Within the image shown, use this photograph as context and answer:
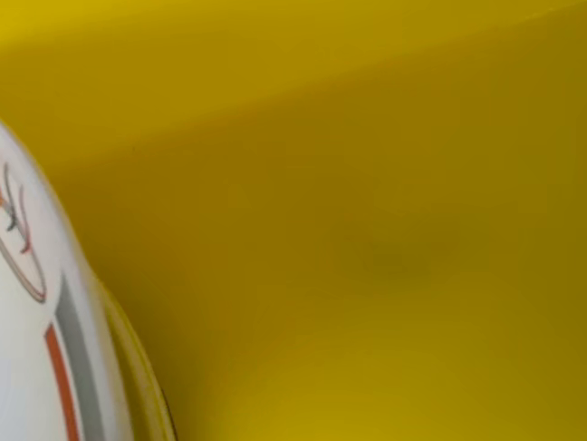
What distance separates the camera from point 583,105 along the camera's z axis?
0.162 metres

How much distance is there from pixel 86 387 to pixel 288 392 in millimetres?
92

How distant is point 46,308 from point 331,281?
0.092 m

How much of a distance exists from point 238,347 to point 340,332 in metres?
0.026

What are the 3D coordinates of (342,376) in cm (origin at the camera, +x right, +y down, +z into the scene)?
(1.0, 3.6, 16.0)

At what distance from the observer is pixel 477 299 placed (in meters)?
0.158

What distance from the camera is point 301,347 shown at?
164 mm

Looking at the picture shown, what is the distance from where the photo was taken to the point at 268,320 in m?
0.167

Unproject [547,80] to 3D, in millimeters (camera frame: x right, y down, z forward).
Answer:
(51, -28, 164)

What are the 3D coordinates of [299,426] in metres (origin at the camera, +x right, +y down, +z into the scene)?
(0.000, 0.048, 0.160)

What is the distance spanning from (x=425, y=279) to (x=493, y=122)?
0.036m

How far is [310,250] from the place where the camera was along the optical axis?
168 millimetres

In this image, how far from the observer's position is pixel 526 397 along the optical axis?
15.2cm

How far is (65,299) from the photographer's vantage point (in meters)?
0.081

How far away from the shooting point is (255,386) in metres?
0.164

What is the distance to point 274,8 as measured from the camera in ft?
0.446
